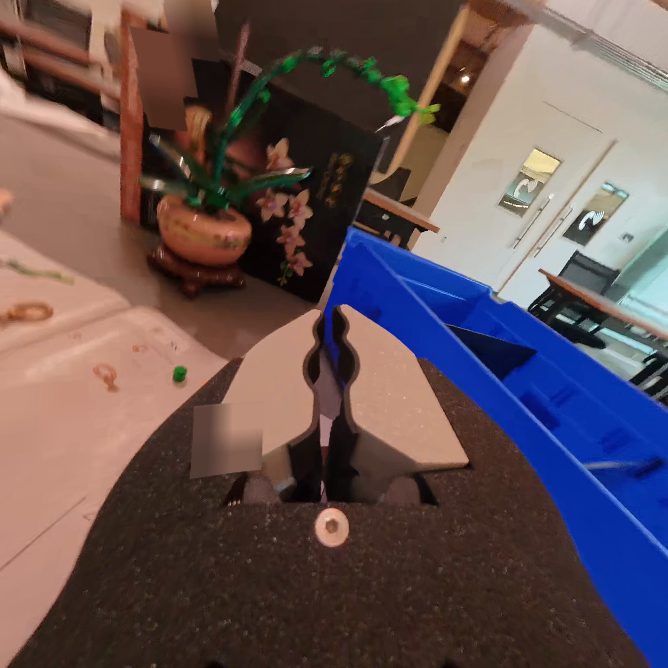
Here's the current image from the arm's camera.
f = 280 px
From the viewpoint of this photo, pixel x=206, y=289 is 0.289 m away.
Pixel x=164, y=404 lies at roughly 0.170 m from the camera.
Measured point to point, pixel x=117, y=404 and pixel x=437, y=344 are 0.179 m apart.
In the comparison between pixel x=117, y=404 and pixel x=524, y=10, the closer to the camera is pixel x=117, y=404.
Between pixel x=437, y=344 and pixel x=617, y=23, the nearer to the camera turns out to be pixel x=437, y=344.
